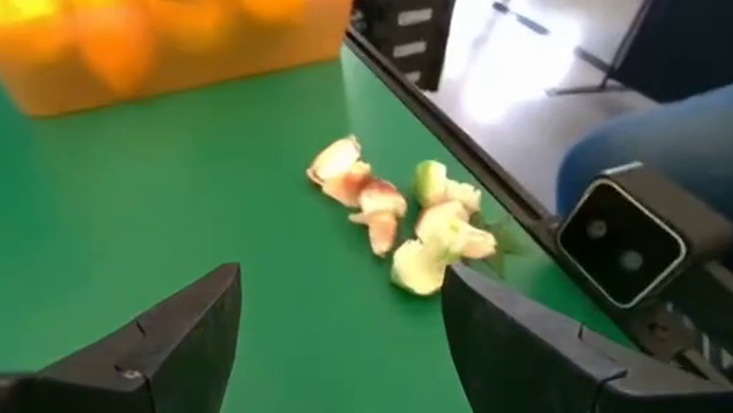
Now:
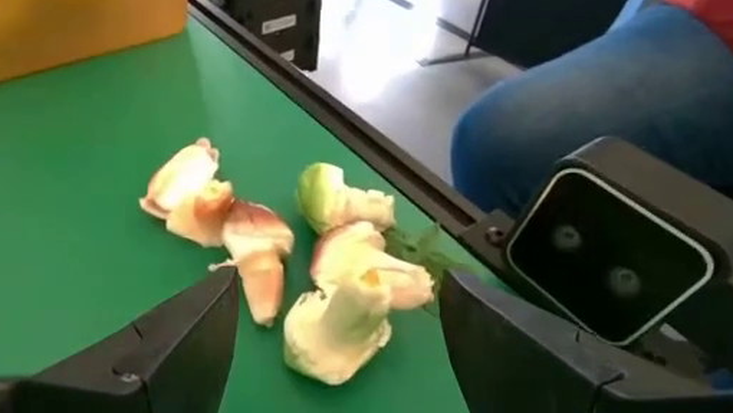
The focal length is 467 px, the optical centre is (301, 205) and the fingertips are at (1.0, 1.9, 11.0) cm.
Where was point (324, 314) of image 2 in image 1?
[420, 253]
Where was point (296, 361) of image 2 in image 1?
[398, 279]
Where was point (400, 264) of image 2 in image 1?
[475, 230]
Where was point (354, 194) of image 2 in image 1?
[451, 184]
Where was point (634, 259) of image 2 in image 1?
[642, 246]
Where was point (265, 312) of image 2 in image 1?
[382, 248]
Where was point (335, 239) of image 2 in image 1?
[434, 210]
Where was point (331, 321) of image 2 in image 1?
[424, 257]
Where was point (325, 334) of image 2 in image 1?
[419, 264]
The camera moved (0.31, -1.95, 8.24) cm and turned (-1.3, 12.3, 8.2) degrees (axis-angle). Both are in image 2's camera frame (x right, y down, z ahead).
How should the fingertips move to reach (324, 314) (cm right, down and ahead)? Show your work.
Match in image 1: (420, 253)
Lens distortion: small
Without the rotation = (420, 253) rotated by (1.3, -12.3, -8.2) degrees = (322, 231)
Shift in y = 231 − 314 = -83 px
Pixels from centre = 231 − 205 = 26 px
Depth = (focal length × move down − pixels from centre × move ahead) / shift = (467 × (-1.95) − 26 × 8.24) / (-83) = (-910.65 − 214.24) / (-83) = -1124.89 / (-83) = 13.6 cm
Right of the camera = (x − centre x) × depth / focal length = (324 − 301) × 13.6 / 467 = 0.7 cm
Down from the camera = (y − centre y) × depth / focal length = (314 − 205) × 13.6 / 467 = 3.2 cm
Offset = (right, down, depth) − fingertips = (0.7, 3.2, 13.6) − (1.0, 1.9, 11.0) = (-0.3, 1.3, 2.6) cm
Between the fingers? no
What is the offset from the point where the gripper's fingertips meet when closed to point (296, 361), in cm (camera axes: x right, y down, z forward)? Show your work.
Match in image 1: (398, 279)
Lens distortion: small
Without the rotation = (398, 279) rotated by (1.3, -12.3, -8.2) degrees = (305, 259)
Shift in y = 259 − 361 = -102 px
Pixels from centre = 259 − 205 = 54 px
Depth = (focal length × move down − pixels from centre × move ahead) / shift = (467 × (-1.95) − 54 × 8.24) / (-102) = (-910.65 − 444.96) / (-102) = -1355.61 / (-102) = 13.3 cm
Right of the camera = (x − centre x) × depth / focal length = (296 − 301) × 13.3 / 467 = -0.1 cm
Down from the camera = (y − centre y) × depth / focal length = (361 − 205) × 13.3 / 467 = 4.4 cm
Offset = (right, down, depth) − fingertips = (-0.1, 4.4, 13.3) − (1.0, 1.9, 11.0) = (-1.1, 2.5, 2.3) cm
Between the fingers? no
